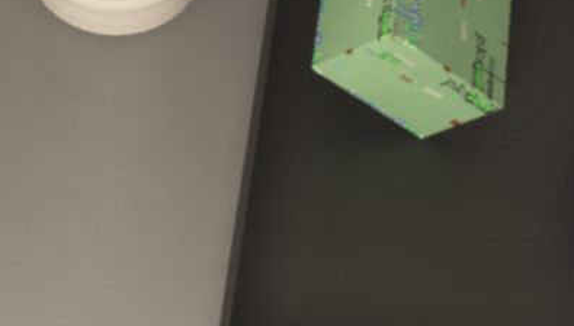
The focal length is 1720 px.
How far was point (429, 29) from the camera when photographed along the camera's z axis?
3.148ft

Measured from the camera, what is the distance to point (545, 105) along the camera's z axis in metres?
1.048

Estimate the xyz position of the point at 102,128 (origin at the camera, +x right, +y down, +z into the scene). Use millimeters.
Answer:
(-110, -20, 1019)

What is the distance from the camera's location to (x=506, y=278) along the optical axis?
990 mm

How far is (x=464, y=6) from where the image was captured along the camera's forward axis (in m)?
0.989

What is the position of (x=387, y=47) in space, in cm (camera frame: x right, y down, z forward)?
(5.5, -6.3, 94.7)

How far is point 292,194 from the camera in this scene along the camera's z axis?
1005 millimetres

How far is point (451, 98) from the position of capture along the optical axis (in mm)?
985

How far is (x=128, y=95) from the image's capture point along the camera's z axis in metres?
1.032

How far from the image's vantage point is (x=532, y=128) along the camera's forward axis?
3.409 ft

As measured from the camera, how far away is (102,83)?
3.392 ft
